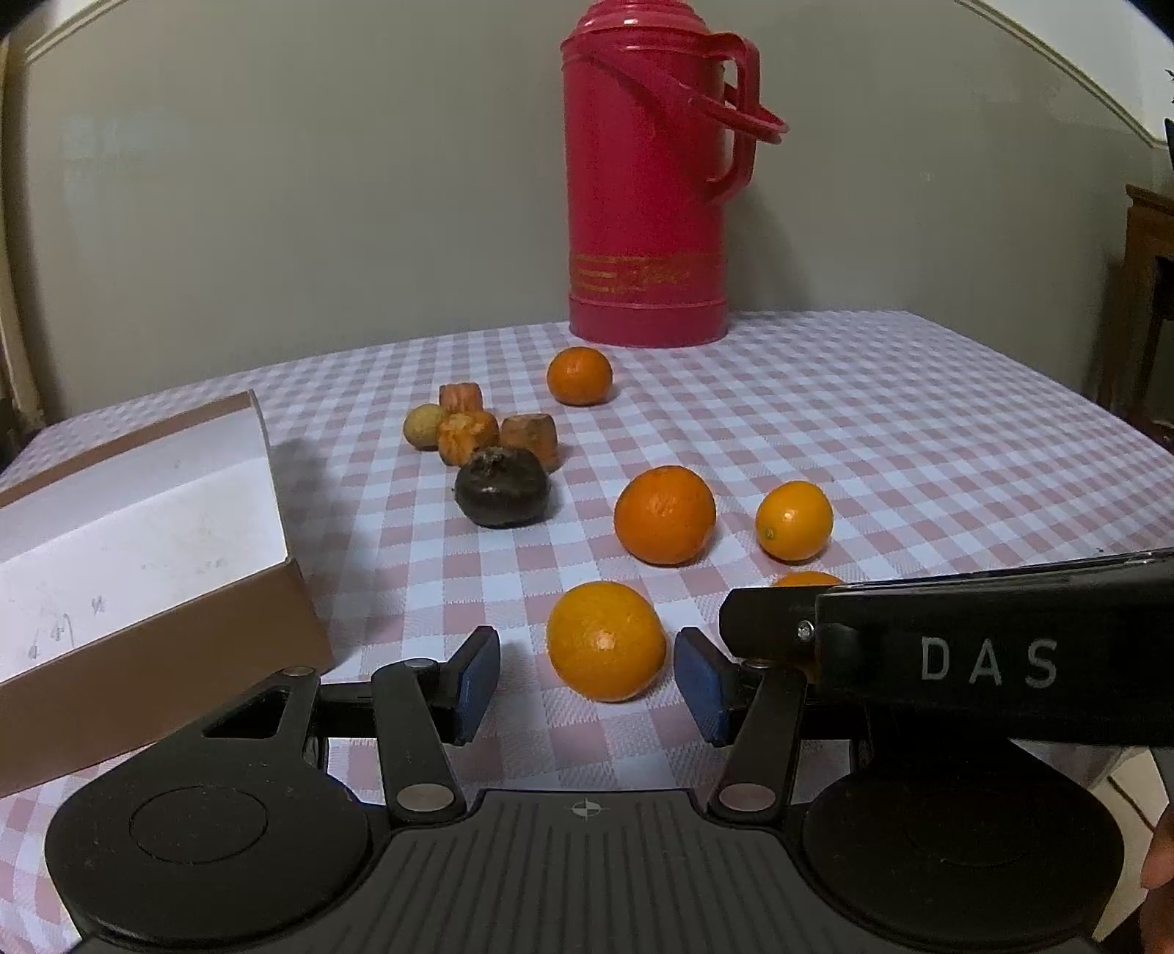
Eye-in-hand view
- In a list sorted by increasing x-coordinate, would an object exactly at the image centre come after or before the box at <152, 591>?
- After
- One statement says the box at <152, 591> is right of the image centre; another says it is left. Which should be accepted, the first or the second?
- The second
